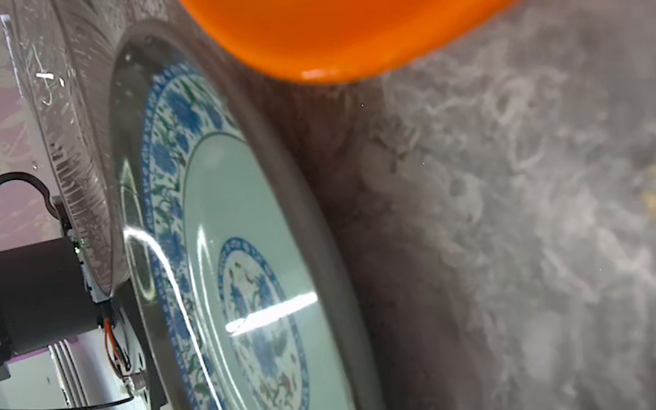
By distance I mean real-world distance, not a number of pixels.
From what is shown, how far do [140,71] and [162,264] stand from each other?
0.071 meters

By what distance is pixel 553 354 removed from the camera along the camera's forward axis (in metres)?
0.065

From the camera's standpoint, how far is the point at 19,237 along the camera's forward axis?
0.669m

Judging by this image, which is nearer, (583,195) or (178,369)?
(583,195)

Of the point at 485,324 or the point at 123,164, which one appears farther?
the point at 123,164

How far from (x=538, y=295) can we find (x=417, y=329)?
2.8 cm

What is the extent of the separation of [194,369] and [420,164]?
136 millimetres

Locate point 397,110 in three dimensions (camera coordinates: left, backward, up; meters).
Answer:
(-0.011, -0.083, 0.014)

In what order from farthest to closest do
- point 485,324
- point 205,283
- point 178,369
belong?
point 178,369 → point 205,283 → point 485,324

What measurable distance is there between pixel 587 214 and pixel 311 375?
0.080m

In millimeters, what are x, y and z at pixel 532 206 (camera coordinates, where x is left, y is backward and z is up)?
(-27, -64, 0)

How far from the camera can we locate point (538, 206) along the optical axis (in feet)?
0.208

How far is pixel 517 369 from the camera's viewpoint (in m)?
0.070

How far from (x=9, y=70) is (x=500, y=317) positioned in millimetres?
626

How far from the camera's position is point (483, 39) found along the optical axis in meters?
0.067

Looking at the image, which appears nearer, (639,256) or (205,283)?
(639,256)

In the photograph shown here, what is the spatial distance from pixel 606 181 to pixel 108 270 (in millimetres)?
322

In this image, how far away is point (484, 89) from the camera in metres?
0.067

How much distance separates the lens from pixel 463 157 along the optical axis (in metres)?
0.073

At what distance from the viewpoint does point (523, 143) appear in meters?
0.064

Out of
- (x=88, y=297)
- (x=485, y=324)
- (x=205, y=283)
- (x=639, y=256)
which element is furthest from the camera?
(x=88, y=297)

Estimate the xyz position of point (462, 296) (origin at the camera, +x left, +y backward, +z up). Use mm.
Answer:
(-21, -78, -14)

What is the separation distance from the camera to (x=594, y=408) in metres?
0.061
